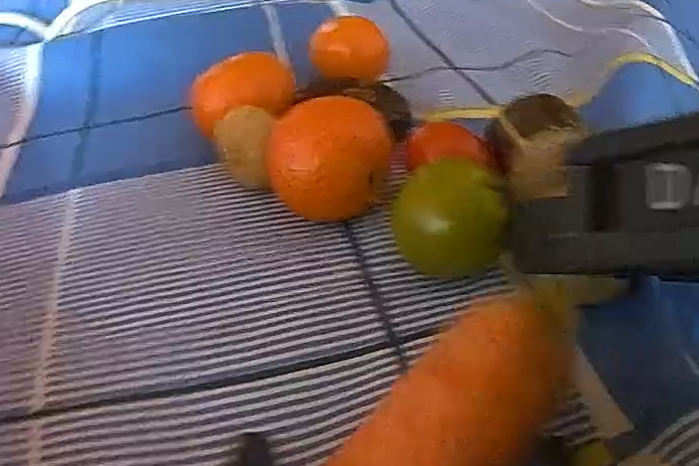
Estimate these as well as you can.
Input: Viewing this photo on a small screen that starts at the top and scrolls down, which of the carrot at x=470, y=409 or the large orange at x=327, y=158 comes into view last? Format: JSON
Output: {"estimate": "the carrot"}
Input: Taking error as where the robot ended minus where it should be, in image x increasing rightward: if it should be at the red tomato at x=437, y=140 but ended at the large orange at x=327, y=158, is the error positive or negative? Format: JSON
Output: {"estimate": "negative"}
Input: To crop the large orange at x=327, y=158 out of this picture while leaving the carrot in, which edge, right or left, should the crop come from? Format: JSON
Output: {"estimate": "left"}
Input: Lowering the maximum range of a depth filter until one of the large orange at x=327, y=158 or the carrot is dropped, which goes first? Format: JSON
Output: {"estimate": "the large orange"}
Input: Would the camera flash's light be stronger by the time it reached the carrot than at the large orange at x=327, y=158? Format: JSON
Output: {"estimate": "yes"}
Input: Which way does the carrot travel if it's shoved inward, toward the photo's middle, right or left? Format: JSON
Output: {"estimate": "left"}
